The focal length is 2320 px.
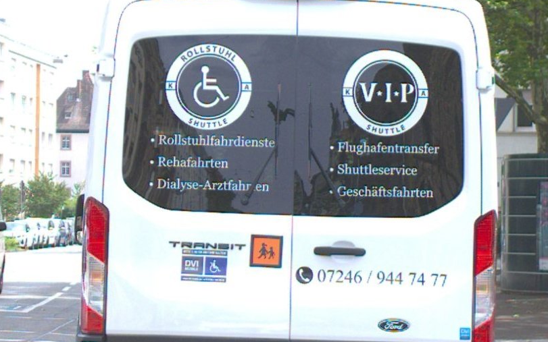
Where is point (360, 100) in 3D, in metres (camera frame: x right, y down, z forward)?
(0.38, -0.31, 10.16)

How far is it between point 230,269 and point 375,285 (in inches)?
25.5

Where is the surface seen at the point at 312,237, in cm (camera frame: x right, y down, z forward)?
(17, 29, 1025)

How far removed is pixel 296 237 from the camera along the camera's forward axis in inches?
404

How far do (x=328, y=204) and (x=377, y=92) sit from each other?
561 mm

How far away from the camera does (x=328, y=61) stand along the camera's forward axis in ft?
33.9

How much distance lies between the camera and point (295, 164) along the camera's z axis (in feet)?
33.6

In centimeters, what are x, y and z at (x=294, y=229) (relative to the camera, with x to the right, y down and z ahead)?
(9, 26, 1026)

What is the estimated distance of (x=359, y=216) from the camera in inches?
405

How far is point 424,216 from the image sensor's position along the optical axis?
1034 cm

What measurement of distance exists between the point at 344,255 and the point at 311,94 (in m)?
0.73

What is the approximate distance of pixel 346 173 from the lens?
10315 millimetres

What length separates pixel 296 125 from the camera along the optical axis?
10220 millimetres

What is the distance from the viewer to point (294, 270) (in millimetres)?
10224

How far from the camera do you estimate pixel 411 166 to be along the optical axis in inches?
414

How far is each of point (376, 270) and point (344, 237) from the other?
20 centimetres

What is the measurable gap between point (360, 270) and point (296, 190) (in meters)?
0.45
